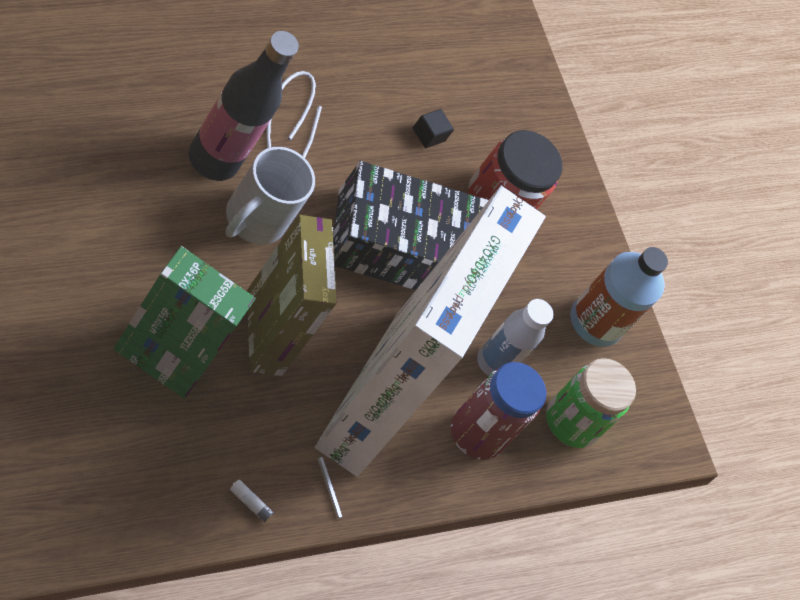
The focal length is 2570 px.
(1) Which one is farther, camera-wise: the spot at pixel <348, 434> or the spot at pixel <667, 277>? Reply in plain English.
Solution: My answer is the spot at pixel <667, 277>.
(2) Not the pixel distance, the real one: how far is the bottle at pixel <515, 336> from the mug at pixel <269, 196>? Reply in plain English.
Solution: approx 0.30 metres
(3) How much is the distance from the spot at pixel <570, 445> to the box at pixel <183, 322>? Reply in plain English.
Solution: About 0.49 metres, straight-line.
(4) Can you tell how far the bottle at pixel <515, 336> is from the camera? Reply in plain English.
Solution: That's 2.76 metres.
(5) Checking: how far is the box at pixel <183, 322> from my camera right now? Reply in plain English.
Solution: Roughly 2.57 metres from the viewpoint.
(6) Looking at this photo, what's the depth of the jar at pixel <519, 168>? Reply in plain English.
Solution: That's 2.86 metres.
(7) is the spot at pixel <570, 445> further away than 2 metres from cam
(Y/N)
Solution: Y
